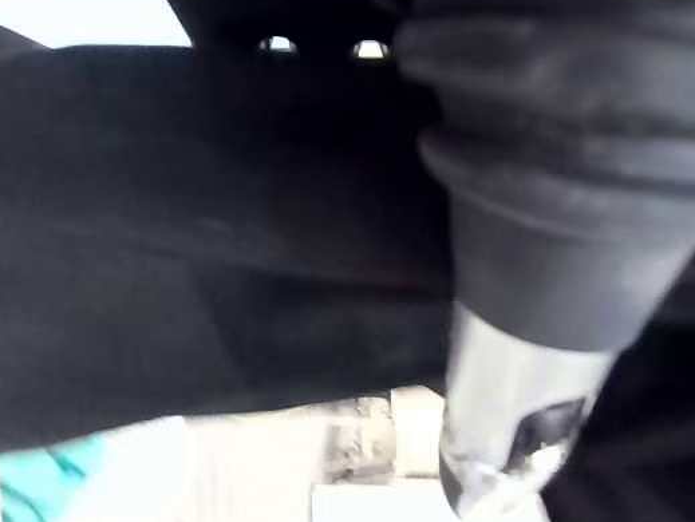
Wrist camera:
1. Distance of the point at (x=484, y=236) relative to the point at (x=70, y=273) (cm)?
about 9.8 cm
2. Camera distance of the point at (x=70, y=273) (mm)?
about 105 mm
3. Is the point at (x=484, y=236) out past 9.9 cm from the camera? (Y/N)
N
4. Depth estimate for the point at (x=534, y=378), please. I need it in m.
about 0.102 m
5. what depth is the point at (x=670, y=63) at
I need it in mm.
about 87 mm
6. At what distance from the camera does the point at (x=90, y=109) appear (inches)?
about 4.4 in
